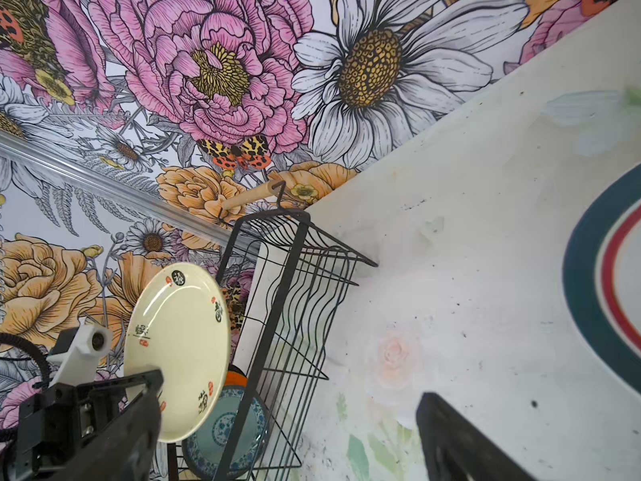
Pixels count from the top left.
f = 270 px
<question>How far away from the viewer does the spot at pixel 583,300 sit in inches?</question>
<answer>8.1</answer>
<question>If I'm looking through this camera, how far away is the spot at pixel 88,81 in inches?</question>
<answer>17.6</answer>
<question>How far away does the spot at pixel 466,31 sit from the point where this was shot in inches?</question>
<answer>13.8</answer>
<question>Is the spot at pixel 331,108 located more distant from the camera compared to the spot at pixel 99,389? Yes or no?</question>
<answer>yes</answer>
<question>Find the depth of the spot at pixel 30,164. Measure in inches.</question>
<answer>23.5</answer>
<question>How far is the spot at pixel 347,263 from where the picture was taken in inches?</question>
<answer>18.3</answer>
